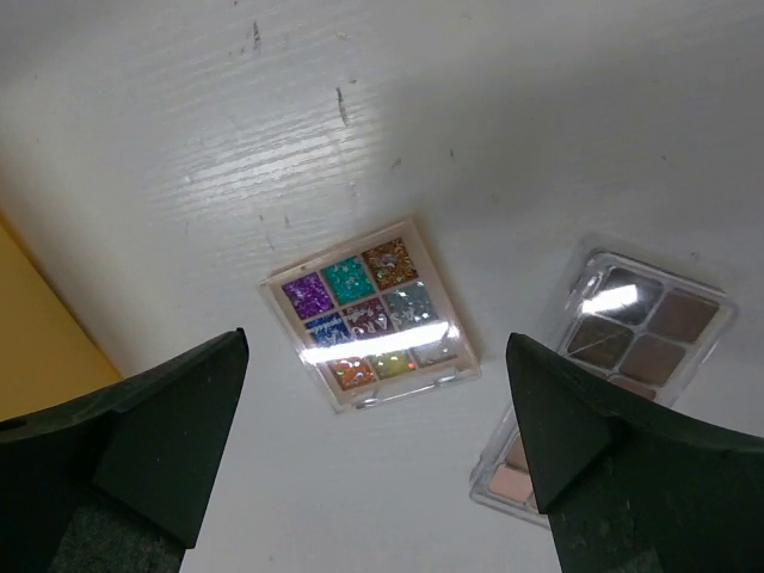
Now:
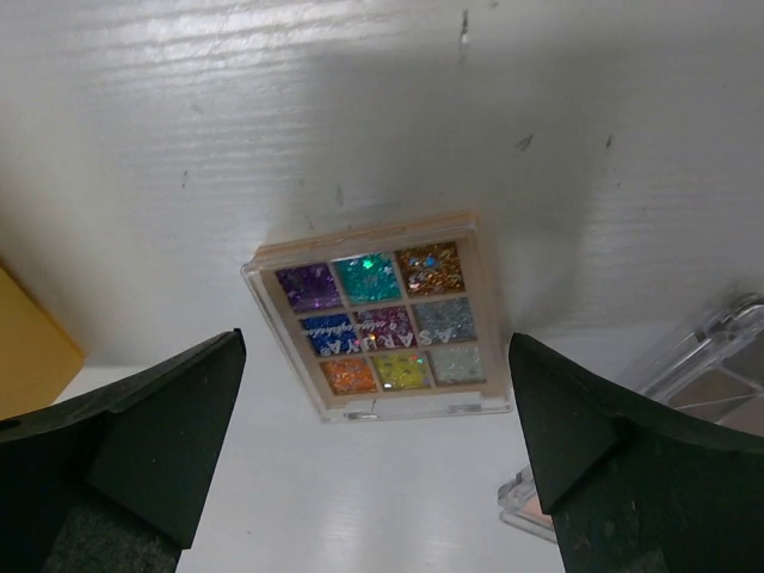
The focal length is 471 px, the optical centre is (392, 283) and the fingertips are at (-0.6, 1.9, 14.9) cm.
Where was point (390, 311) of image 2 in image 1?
[368, 303]
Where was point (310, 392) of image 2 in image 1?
[323, 388]
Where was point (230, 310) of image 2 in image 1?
[254, 324]
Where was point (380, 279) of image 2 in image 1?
[356, 279]
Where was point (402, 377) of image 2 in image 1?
[392, 364]
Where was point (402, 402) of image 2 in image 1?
[396, 388]
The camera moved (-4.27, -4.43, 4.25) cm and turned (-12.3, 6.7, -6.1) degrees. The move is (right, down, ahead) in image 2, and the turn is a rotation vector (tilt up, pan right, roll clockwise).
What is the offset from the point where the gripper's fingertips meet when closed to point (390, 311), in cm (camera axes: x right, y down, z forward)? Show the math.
Match in image 1: (368, 303)
Lens distortion: small
Corrected for the turn = (368, 303) rotated by (12.3, -6.7, 6.1) degrees = (315, 195)
Parallax in y = 195 − 311 = -116 px
Pixels from centre = 195 − 283 = -88 px
Depth = (focal length × move down − pixels from centre × move ahead) ÷ parallax = (471 × (-4.43) − (-88) × 4.25) ÷ (-116) = (-2086.53 − (-374)) ÷ (-116) = -1712.53 ÷ (-116) = 14.8 cm
Right of the camera = (x − centre x) × depth ÷ focal length = (390 − 392) × 14.8 ÷ 471 = -0.1 cm
Down from the camera = (y − centre y) × depth ÷ focal length = (311 − 283) × 14.8 ÷ 471 = 0.9 cm
Offset = (right, down, depth) − fingertips = (-0.1, 0.9, 14.8) − (-0.6, 1.9, 14.9) = (0.5, -1.0, -0.1) cm
Between the fingers? maybe
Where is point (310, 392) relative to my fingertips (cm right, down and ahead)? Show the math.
Match in image 1: (323, 388)
Lens distortion: small
Corrected for the turn = (323, 388) rotated by (12.3, -6.7, 6.1) degrees = (262, 276)
Parallax in y = 276 − 392 = -116 px
Pixels from centre = 276 − 283 = -7 px
Depth = (focal length × move down − pixels from centre × move ahead) ÷ parallax = (471 × (-4.43) − (-7) × 4.25) ÷ (-116) = (-2086.53 − (-29.75)) ÷ (-116) = -2056.78 ÷ (-116) = 17.7 cm
Right of the camera = (x − centre x) × depth ÷ focal length = (310 − 392) × 17.7 ÷ 471 = -3.1 cm
Down from the camera = (y − centre y) × depth ÷ focal length = (392 − 283) × 17.7 ÷ 471 = 4.1 cm
Offset = (right, down, depth) − fingertips = (-3.1, 4.1, 17.7) − (-0.6, 1.9, 14.9) = (-2.5, 2.2, 2.8) cm
Between the fingers? no
